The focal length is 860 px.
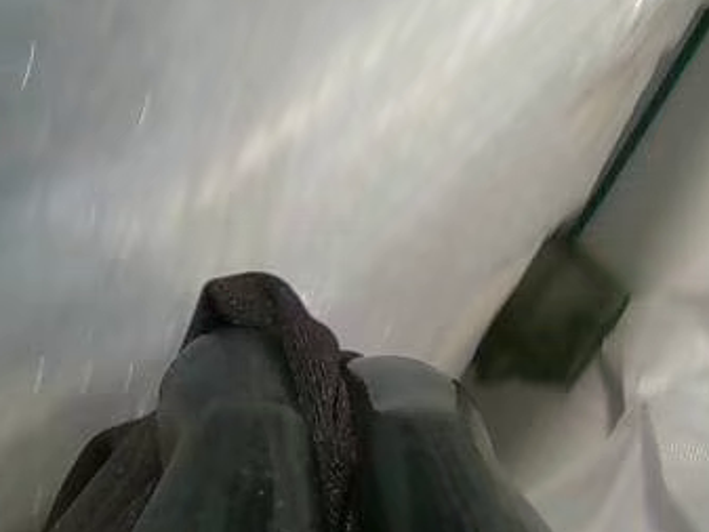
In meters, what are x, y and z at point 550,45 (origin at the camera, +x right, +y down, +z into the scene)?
(0.046, -0.053, 0.215)

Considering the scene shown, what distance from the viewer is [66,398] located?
0.481 ft

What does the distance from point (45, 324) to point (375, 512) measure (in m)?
0.086

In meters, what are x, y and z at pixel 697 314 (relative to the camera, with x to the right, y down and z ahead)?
(0.180, 0.026, 0.483)

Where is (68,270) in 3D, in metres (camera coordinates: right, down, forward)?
(-0.045, 0.001, 0.131)

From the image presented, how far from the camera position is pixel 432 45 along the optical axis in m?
0.182

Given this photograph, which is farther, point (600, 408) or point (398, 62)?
point (600, 408)

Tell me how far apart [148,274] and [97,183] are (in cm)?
2.6

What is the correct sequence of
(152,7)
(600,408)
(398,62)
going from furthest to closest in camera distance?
(600,408), (398,62), (152,7)

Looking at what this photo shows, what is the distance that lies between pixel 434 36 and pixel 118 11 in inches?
3.32

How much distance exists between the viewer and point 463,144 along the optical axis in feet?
0.699

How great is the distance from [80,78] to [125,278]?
41mm

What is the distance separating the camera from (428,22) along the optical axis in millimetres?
177

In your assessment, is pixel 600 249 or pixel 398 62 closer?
pixel 398 62

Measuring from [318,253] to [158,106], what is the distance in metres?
0.066

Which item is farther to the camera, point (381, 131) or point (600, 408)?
point (600, 408)

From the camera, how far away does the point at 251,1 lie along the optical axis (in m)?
0.134

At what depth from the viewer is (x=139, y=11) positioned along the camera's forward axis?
0.116m

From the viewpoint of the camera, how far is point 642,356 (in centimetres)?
49.8

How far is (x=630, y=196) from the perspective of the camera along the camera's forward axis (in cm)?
50.8

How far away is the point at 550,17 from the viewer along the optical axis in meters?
0.209

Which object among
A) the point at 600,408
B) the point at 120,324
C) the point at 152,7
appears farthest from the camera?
the point at 600,408

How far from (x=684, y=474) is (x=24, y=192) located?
384mm
